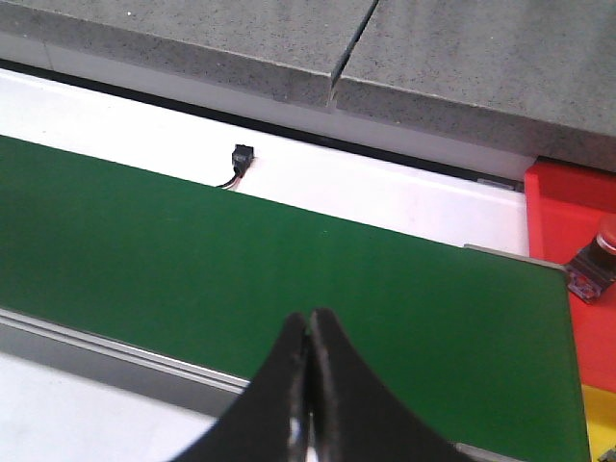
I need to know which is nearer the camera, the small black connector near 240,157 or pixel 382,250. pixel 382,250
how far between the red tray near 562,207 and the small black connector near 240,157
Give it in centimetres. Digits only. 34.5
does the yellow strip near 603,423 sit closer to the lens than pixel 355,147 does Yes.
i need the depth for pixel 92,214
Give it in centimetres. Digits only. 36.0
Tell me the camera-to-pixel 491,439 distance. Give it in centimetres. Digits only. 26.7
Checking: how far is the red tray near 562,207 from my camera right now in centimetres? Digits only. 50.4
